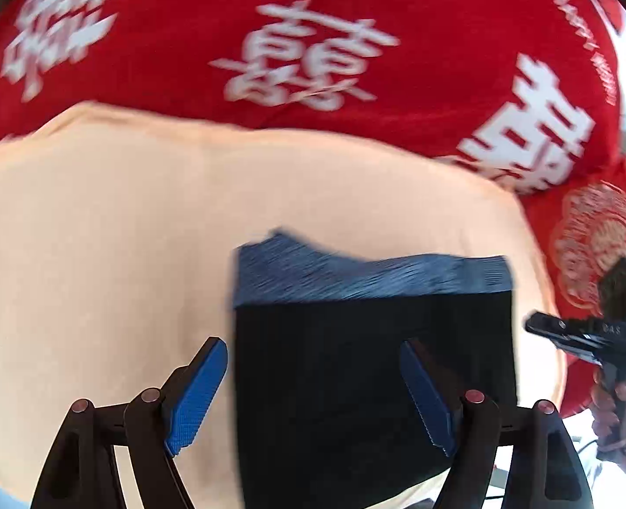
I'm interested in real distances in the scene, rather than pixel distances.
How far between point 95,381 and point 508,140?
607 mm

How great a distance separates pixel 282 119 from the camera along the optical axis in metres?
0.291

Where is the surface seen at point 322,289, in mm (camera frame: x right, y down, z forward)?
(6, 22, 168)

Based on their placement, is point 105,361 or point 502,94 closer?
point 105,361

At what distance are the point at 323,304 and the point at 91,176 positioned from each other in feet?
0.898

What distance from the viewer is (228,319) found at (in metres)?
0.220

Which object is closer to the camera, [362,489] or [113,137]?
[362,489]

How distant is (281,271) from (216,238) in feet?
0.346

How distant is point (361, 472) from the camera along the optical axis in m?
0.128

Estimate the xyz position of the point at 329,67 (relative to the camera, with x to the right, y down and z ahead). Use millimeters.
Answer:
(18, -196, 235)

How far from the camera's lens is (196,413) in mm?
73

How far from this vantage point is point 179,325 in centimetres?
20.2

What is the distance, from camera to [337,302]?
16.7 cm

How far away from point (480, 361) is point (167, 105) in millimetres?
413

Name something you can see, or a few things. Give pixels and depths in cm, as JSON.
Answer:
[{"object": "sheet", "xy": [92, 232], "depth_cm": 19.3}, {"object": "printed cloth", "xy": [266, 49], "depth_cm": 21.7}]

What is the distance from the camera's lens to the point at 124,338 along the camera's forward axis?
0.177 m

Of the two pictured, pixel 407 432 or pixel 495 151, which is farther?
pixel 495 151

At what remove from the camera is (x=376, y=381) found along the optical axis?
0.506 ft
